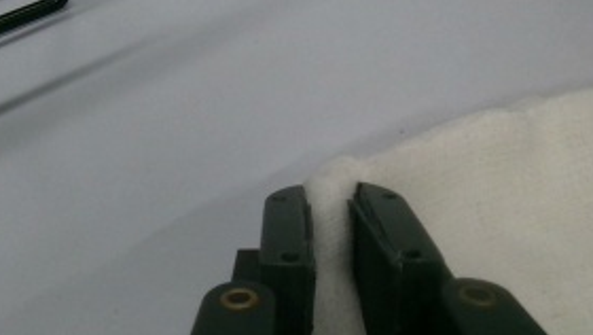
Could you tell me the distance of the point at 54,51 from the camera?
0.136 metres

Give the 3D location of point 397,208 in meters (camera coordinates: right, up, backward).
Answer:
(0.018, -0.008, -0.085)

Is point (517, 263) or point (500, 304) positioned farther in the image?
point (517, 263)

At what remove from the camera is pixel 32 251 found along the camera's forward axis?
10.7 cm

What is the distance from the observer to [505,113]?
108 millimetres

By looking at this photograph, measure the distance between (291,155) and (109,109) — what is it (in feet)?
0.173

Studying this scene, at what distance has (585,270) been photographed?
9.4 centimetres

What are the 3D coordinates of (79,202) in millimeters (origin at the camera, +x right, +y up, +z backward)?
(-55, -9, -114)

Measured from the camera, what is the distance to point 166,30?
0.477ft

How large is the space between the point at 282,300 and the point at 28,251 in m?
0.071

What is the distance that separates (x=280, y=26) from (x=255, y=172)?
0.179ft

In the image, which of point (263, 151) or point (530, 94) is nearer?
point (263, 151)

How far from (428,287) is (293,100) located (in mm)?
81

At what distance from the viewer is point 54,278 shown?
0.342 feet

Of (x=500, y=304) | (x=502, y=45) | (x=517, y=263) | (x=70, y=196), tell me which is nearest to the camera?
(x=500, y=304)

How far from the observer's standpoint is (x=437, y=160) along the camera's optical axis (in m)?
0.102

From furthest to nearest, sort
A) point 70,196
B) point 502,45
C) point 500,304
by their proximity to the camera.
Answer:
point 502,45 > point 70,196 > point 500,304

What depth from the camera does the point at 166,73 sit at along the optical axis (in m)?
0.137

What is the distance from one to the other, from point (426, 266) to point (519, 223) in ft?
0.131

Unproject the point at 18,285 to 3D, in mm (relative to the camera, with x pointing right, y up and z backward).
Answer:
(-65, -27, -103)

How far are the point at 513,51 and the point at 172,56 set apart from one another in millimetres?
113

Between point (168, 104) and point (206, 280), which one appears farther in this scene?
point (168, 104)

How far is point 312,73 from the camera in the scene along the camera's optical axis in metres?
0.144
